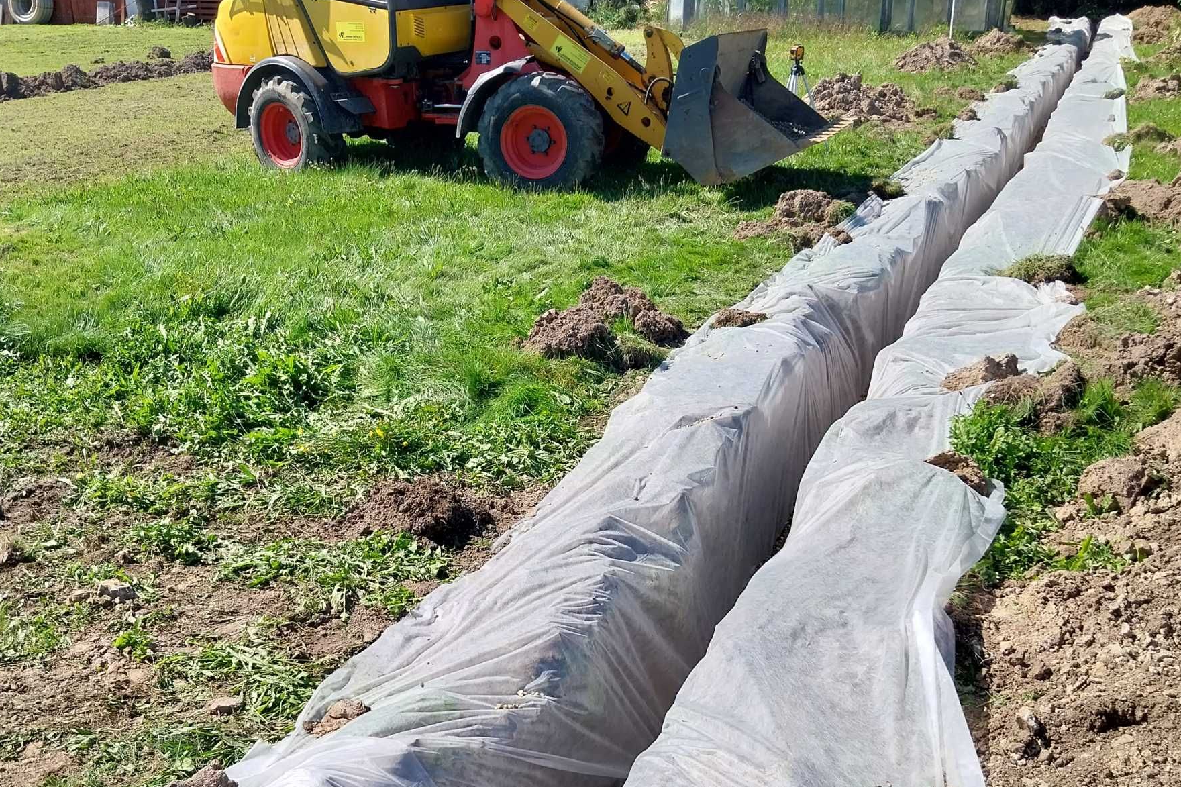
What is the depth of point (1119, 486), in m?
5.273
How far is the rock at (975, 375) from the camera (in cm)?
645.7
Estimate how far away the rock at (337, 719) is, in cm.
401.6
